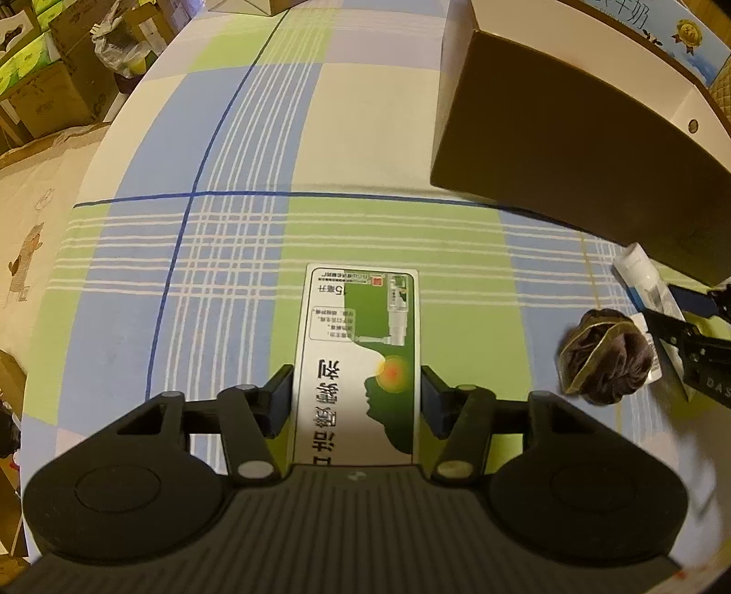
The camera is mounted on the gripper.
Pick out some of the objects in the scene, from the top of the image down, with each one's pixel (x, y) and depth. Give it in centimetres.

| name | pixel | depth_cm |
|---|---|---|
| white tube | [646, 287] | 19.0 |
| brown scrunchie | [606, 358] | 13.9 |

